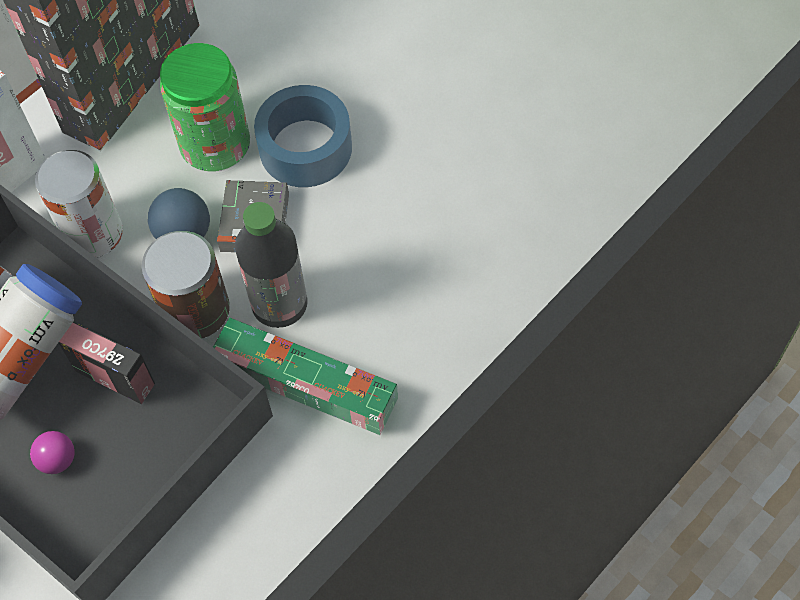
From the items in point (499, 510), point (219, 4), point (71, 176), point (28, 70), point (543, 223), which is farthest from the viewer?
point (28, 70)

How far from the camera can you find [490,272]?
141.6cm

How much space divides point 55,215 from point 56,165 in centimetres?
5.2

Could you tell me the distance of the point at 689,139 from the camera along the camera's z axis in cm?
148.8

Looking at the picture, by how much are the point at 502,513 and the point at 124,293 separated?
1.563ft

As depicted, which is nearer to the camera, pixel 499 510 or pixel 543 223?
pixel 499 510

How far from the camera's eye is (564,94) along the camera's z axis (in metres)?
1.52

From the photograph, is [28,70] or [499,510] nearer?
[499,510]

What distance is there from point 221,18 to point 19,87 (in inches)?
21.77

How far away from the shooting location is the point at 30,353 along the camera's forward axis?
1268 millimetres

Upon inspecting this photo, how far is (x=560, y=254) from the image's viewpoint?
4.670ft

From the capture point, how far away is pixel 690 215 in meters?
0.96

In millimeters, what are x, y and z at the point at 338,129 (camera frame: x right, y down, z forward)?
(-68, -189, 1449)

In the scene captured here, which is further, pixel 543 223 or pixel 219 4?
pixel 219 4

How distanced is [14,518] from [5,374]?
15.0 cm

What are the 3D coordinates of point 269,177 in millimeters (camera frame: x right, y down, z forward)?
(-148, -139, 1479)

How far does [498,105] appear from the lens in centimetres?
151.6

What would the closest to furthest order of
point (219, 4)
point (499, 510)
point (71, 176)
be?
point (499, 510)
point (71, 176)
point (219, 4)

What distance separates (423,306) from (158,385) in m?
0.29

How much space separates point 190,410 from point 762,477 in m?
1.22

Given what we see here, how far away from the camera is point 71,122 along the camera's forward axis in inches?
58.07

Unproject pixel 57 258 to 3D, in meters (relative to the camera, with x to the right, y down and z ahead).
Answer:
(-0.376, -0.046, 1.435)

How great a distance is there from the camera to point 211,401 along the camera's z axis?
4.433ft
